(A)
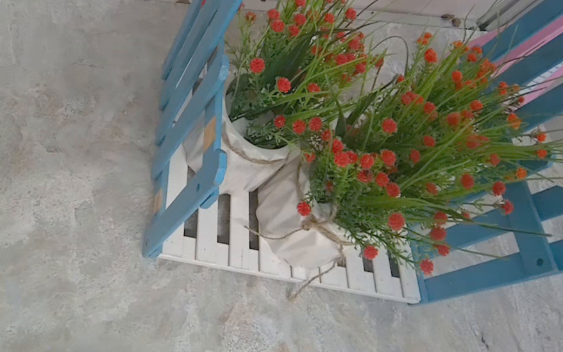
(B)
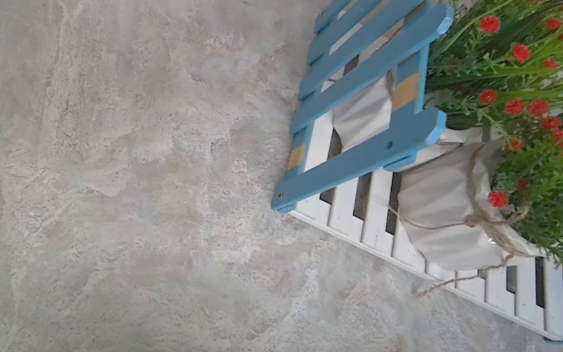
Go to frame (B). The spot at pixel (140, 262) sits 31.3 centimetres from the camera.
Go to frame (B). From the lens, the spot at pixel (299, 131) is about 39.6 centimetres away.
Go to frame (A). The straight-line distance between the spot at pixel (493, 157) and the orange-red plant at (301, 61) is 14.7 centimetres.
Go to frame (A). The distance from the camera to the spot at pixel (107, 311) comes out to 34.0 centimetres.
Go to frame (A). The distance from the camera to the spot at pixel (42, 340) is 30.9 centimetres.
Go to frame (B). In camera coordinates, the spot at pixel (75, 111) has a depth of 31.1 centimetres.
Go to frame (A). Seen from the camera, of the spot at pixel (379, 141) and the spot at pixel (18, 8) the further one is the spot at pixel (18, 8).
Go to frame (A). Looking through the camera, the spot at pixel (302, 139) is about 31.0 centimetres away.
